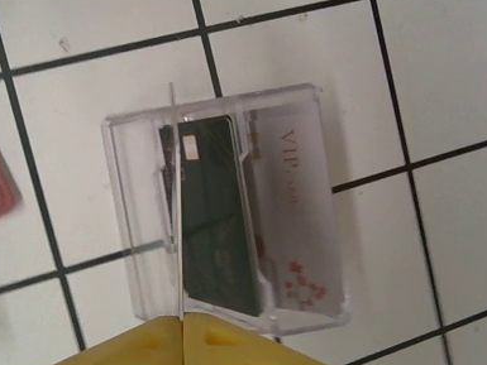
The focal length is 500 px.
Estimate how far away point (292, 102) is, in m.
0.20
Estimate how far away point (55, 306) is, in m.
0.25
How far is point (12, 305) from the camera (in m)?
0.24
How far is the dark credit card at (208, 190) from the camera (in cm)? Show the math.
True size ≈ 8.6 cm
Edge pixels: (200, 120), (223, 307)
Size in pixels = √((223 − 200)² + (307 − 120)²) = 188 px
Distance from the camera = focal length × true size / size in pixels = 500 × 8.6 / 188 = 22.9 cm
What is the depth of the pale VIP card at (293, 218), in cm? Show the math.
True size ≈ 8.8 cm
Edge pixels: (277, 108), (307, 311)
Size in pixels = √((307 − 277)² + (311 − 108)²) = 205 px
Distance from the camera = focal length × true size / size in pixels = 500 × 8.8 / 205 = 21.5 cm
